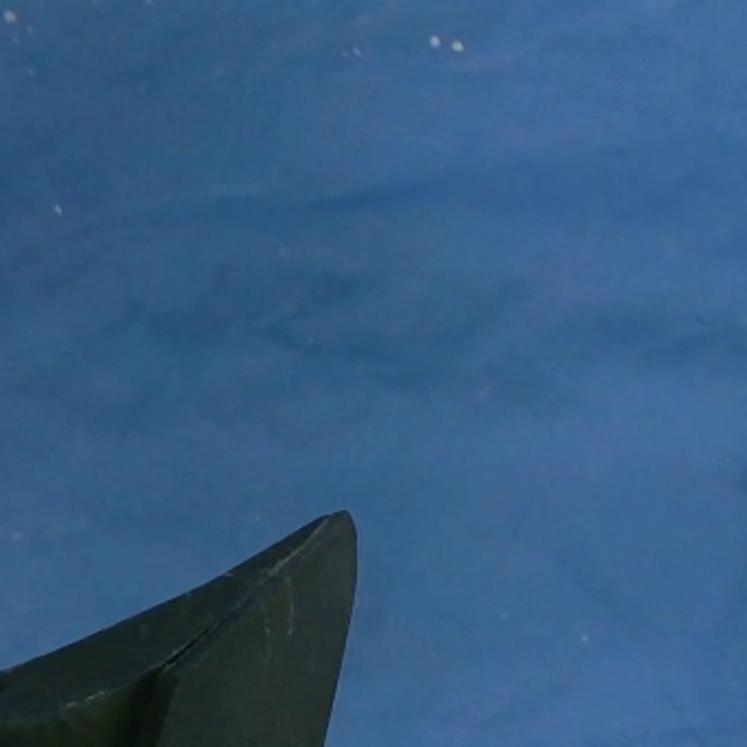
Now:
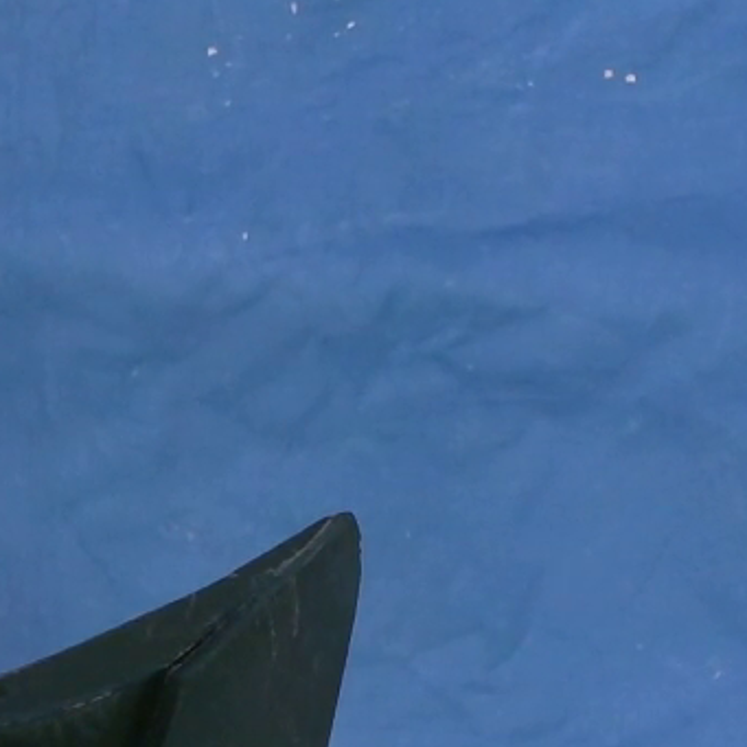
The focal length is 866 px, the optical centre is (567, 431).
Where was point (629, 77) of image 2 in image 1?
[456, 45]
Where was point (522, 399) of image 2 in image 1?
[367, 371]
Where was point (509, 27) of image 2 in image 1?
out of view
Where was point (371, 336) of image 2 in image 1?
[204, 312]
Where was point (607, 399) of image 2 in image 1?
[454, 367]
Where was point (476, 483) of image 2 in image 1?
[325, 459]
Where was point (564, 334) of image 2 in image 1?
[405, 303]
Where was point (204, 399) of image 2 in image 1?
[24, 387]
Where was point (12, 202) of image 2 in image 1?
out of view
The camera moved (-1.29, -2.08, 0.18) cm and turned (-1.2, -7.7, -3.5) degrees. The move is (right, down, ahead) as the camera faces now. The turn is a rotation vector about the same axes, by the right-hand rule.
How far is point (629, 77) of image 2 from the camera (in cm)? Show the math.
In image 1: (456, 45)
Lens distortion: small
With the camera's turn undone = (456, 45) rotated by (1.2, 7.7, 3.5) degrees = (597, 23)
Disparity in y = 23 - 77 = -54 px
Pixels from centre = 23 - 431 = -408 px
Depth = (focal length · move down - pixels from centre · move ahead) / disparity = (866 · (-2.08) - (-408) · 0.18) / (-54) = (-1801.28 - (-73.44)) / (-54) = -1727.84 / (-54) = 32.0 cm
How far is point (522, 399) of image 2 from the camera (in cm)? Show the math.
In image 1: (367, 371)
Lens distortion: small
With the camera's turn undone = (367, 371) rotated by (1.2, 7.7, 3.5) degrees = (491, 346)
Disparity in y = 346 - 399 = -53 px
Pixels from centre = 346 - 431 = -85 px
Depth = (focal length · move down - pixels from centre · move ahead) / disparity = (866 · (-2.08) - (-85) · 0.18) / (-53) = (-1801.28 - (-15.3)) / (-53) = -1785.98 / (-53) = 33.7 cm
